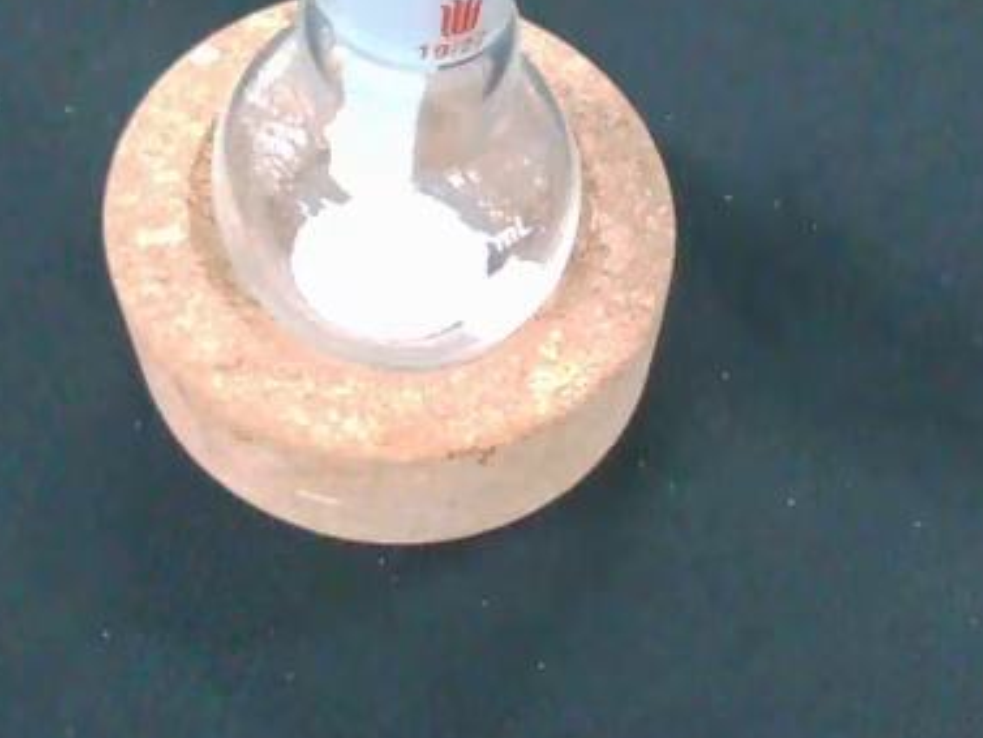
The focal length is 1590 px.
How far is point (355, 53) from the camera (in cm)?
18.8
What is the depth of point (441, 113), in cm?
19.7
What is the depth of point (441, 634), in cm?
23.0
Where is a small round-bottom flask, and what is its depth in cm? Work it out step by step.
Location: (397, 162)
Edges: (225, 114), (559, 114)
Apparent size = 559 - 225 = 334 px
Real size ≈ 4.4 cm
Depth = focal length × real size / apparent size = 1590 × 4.4 / 334 = 20.9 cm
